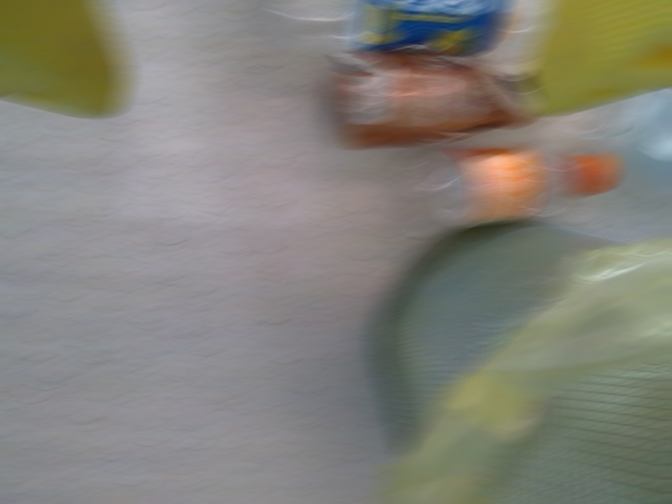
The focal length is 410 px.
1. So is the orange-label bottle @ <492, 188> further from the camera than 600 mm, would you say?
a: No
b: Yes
a
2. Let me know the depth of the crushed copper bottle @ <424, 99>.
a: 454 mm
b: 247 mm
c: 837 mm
b
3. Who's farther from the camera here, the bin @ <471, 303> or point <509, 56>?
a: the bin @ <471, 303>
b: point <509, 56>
b
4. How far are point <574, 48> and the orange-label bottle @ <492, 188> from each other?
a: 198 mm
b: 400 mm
a
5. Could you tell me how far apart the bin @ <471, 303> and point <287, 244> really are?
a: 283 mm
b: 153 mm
b
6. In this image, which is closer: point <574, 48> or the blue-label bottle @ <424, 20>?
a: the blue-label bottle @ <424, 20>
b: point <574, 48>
b
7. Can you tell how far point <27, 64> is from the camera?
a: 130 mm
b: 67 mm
b
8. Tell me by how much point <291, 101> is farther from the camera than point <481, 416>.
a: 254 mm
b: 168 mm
b
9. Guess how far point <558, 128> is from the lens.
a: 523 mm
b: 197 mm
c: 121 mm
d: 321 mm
d
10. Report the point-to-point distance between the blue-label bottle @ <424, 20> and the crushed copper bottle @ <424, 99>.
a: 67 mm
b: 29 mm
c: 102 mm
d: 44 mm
d
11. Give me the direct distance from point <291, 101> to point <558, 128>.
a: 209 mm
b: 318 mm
a
